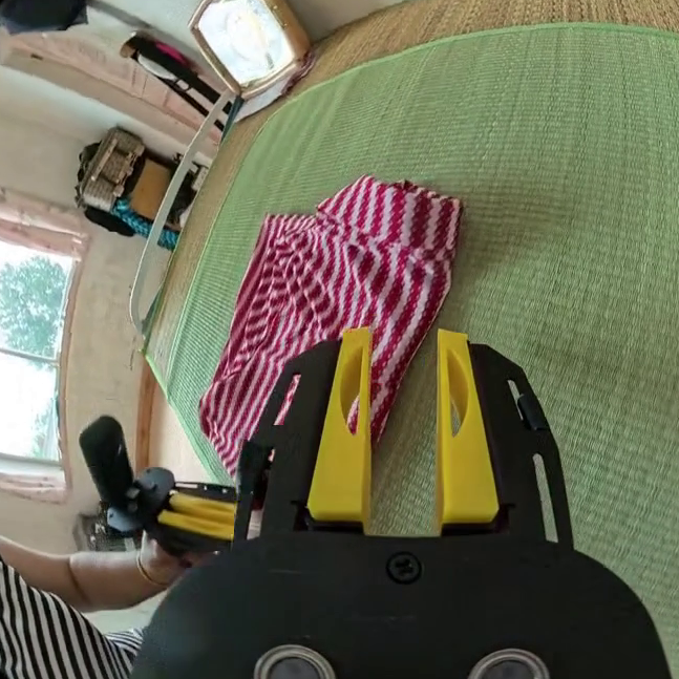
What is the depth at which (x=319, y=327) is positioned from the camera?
0.238 metres

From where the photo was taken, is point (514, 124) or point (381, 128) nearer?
point (514, 124)

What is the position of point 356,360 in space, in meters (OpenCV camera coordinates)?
(0.006, 0.007, 0.101)

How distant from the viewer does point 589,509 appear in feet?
0.305

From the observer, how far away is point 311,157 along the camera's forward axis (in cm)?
32.5

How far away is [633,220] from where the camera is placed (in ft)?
0.325

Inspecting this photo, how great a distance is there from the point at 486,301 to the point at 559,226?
0.211ft

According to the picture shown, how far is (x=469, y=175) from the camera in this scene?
0.176 metres

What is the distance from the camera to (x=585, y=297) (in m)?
0.115

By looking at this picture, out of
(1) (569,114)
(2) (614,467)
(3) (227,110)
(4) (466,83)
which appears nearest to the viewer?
(2) (614,467)

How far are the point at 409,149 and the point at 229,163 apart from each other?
50.8 centimetres

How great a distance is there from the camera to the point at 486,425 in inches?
2.86

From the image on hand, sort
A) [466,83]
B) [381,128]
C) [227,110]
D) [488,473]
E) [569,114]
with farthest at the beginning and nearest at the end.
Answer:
[227,110] > [381,128] > [466,83] > [569,114] > [488,473]

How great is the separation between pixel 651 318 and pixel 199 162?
1900 mm

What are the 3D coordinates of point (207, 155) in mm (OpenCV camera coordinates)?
(-732, -937, 1312)

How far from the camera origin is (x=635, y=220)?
0.322ft

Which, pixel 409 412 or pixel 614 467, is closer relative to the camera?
pixel 614 467

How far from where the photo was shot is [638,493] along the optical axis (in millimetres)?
77

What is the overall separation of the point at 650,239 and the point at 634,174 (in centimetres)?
4.7

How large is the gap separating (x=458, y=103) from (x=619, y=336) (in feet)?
0.757

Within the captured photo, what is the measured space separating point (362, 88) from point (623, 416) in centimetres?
42.3

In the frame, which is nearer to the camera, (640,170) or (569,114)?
(640,170)

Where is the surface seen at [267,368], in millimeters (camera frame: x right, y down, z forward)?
(-70, 28, 283)
